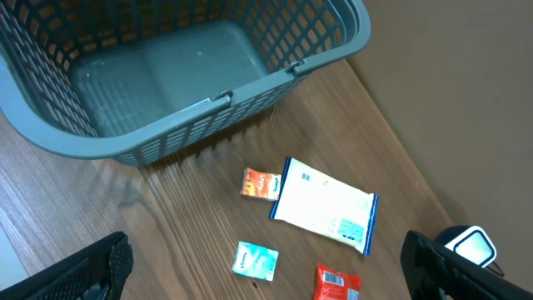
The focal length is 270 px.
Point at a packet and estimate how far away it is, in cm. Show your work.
Position in the image: (322, 205)
Edge pixels: (317, 233), (337, 181)
Size in pixels = √((337 - 317)² + (233 - 181)²) = 56 px
True size ≈ 12.0 cm
Distance = focal length × true size / size in pixels = 270 × 12.0 / 56 = 57.9 cm
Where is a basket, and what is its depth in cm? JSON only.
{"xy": [134, 74], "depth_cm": 50.8}
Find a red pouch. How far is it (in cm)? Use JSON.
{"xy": [337, 284], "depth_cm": 52.0}
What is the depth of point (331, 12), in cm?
40.9
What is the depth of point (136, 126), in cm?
48.6
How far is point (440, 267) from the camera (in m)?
0.074
